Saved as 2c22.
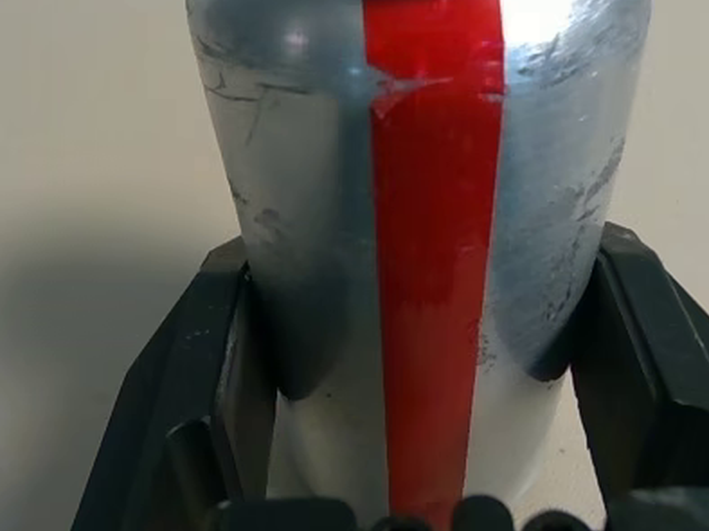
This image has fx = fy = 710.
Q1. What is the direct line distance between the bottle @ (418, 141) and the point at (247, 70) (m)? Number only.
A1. 0.019

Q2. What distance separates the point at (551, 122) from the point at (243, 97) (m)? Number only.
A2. 0.031

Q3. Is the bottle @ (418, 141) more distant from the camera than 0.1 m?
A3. no

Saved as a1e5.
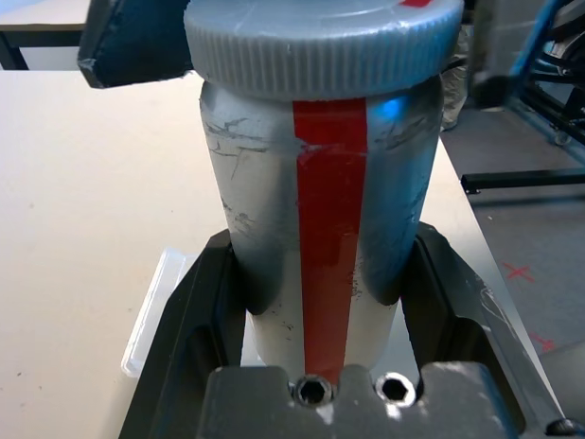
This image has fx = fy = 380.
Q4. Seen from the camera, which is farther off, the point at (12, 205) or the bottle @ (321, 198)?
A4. point at (12, 205)

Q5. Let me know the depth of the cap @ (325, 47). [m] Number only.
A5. 0.061

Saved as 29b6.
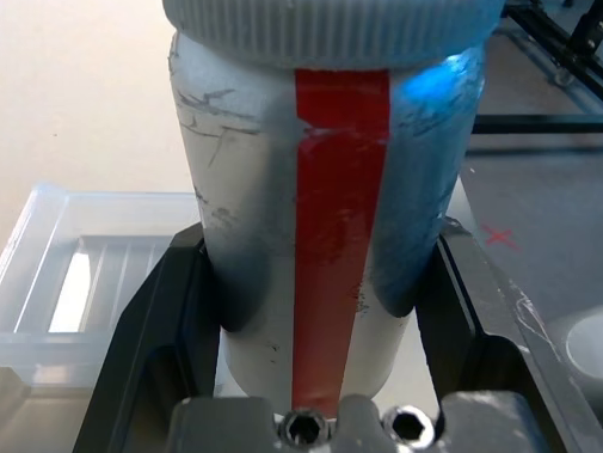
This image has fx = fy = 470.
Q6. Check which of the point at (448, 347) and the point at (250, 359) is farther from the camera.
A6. point at (250, 359)

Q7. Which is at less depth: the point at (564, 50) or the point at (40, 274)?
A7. point at (40, 274)

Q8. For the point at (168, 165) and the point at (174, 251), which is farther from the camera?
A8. point at (168, 165)

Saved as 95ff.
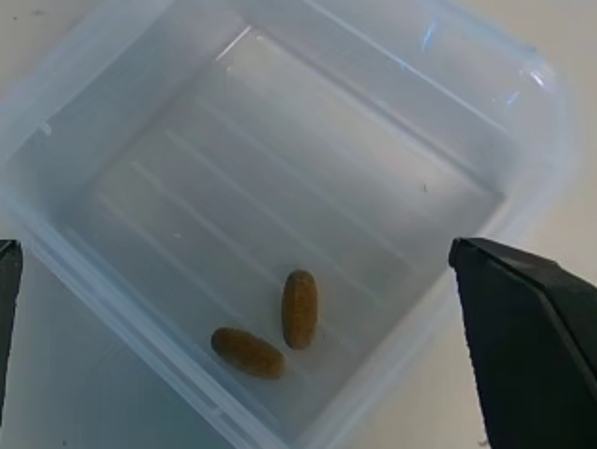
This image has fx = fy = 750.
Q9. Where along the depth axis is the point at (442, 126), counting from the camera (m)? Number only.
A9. 0.199

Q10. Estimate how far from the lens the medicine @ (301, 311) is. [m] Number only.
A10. 0.177

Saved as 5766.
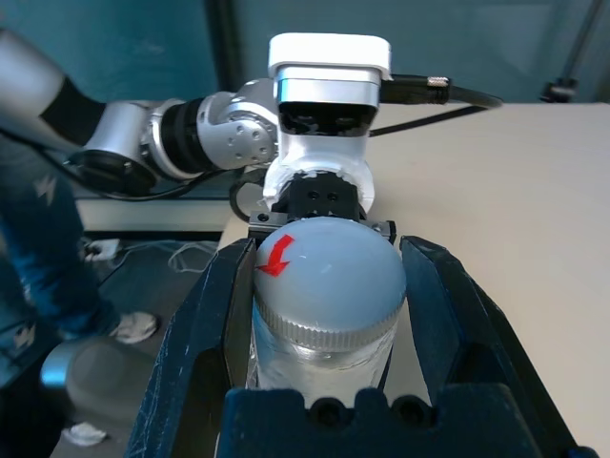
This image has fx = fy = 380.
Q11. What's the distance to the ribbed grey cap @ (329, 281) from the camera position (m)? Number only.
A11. 0.114

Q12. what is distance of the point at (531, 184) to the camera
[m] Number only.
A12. 0.467

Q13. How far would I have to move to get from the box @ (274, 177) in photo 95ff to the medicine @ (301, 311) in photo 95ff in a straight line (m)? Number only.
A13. 0.039

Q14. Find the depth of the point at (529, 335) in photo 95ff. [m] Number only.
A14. 0.105

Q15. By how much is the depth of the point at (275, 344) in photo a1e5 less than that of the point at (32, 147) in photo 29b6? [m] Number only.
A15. 0.168

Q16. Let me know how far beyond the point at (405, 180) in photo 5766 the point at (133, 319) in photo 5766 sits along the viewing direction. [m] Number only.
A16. 0.616

